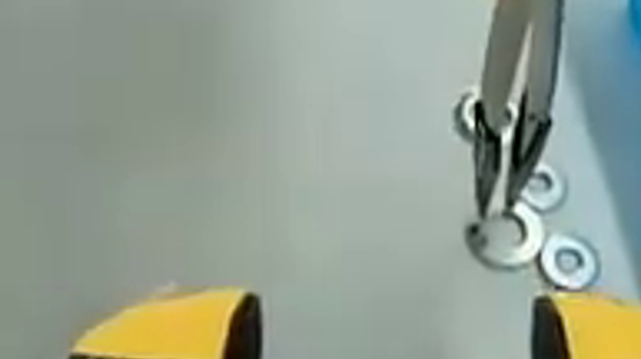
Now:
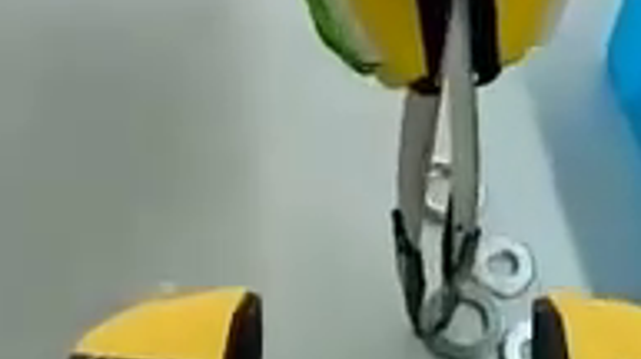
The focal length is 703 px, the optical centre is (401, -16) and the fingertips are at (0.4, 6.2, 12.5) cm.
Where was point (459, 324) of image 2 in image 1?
[501, 237]
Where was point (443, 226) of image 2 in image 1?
[515, 122]
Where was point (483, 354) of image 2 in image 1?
[523, 262]
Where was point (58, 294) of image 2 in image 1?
[98, 253]
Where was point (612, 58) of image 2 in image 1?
[635, 5]
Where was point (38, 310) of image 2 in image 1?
[79, 268]
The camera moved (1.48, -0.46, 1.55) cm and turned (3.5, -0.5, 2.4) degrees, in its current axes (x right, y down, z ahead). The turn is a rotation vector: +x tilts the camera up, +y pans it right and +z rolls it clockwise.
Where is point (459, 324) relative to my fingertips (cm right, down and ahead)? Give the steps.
Match in image 1: (501, 237)
Lens distortion: large, but it has little effect on this depth
With the camera's turn undone = (501, 237) rotated by (-3.5, 0.5, -2.4) degrees = (521, 282)
Shift in x = 521 - 459 = 62 px
Pixels from centre = 521 - 401 = 120 px
Depth = (focal length * move right - pixels from centre * move ahead) / shift = (703 * 1.48 - 120 * 1.55) / 62 = (1040.44 - 186) / 62 = 854.44 / 62 = 13.8 cm
Right of the camera ~ 1.3 cm
Down from the camera ~ 7.3 cm
Offset = (right, down, depth) - fingertips = (1.3, 7.3, 13.8) - (0.4, 6.2, 12.5) = (0.9, 1.1, 1.3) cm
Would closing now pinch that exact spot? maybe
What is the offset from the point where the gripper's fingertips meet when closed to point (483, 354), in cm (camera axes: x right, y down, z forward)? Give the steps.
Match in image 1: (523, 262)
Lens distortion: large, but it has little effect on this depth
With the camera's turn undone = (523, 262) rotated by (-3.5, 0.5, -2.4) degrees = (545, 308)
Shift in x = 545 - 483 = 62 px
Pixels from centre = 545 - 401 = 144 px
Depth = (focal length * move right - pixels from centre * move ahead) / shift = (703 * 1.48 - 144 * 1.55) / 62 = (1040.44 - 223.2) / 62 = 817.24 / 62 = 13.2 cm
Right of the camera ~ 1.7 cm
Down from the camera ~ 7.7 cm
Offset = (right, down, depth) - fingertips = (1.7, 7.7, 13.2) - (0.4, 6.2, 12.5) = (1.3, 1.5, 0.7) cm
Would closing now pinch that exact spot? maybe
